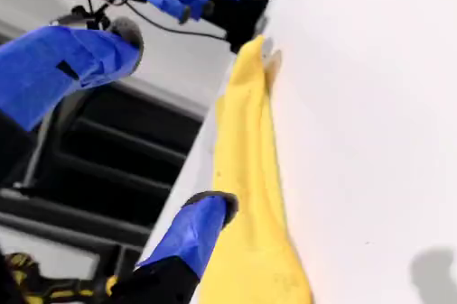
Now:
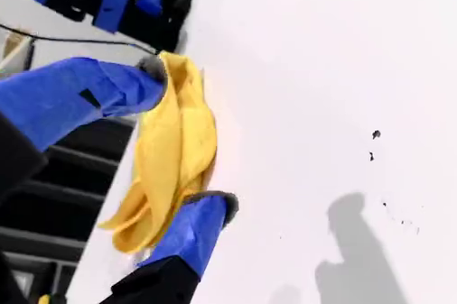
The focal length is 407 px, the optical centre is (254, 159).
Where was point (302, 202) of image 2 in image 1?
[395, 207]
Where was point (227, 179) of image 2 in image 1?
[305, 178]
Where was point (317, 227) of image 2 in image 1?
[414, 235]
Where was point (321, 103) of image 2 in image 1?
[421, 104]
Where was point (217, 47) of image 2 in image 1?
[294, 43]
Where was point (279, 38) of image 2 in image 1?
[369, 35]
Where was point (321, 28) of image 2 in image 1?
[422, 25]
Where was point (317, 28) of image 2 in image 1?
[416, 25]
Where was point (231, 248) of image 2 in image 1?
[310, 248]
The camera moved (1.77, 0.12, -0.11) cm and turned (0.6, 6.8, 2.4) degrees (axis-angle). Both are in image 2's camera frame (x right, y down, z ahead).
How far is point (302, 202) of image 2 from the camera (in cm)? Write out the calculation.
Match in image 1: (395, 207)
Lens distortion: small
Corrected for the turn = (395, 207) rotated by (-0.6, -6.8, -2.4) degrees = (345, 205)
Parallax in x = 345 - 302 = 43 px
Pixels from centre = 345 - 254 = 91 px
Depth = (focal length · move right - pixels from centre · move ahead) / parallax = (407 · 1.77 - 91 · (-0.11)) / 43 = (720.39 - (-10.01)) / 43 = 730.4 / 43 = 17.0 cm
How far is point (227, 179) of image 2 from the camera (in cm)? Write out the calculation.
Match in image 1: (305, 178)
Lens distortion: small
Corrected for the turn = (305, 178) rotated by (-0.6, -6.8, -2.4) degrees = (257, 181)
Parallax in x = 257 - 227 = 30 px
Pixels from centre = 257 - 254 = 3 px
Depth = (focal length · move right - pixels from centre · move ahead) / parallax = (407 · 1.77 - 3 · (-0.11)) / 30 = (720.39 - (-0.33)) / 30 = 720.72 / 30 = 24.0 cm
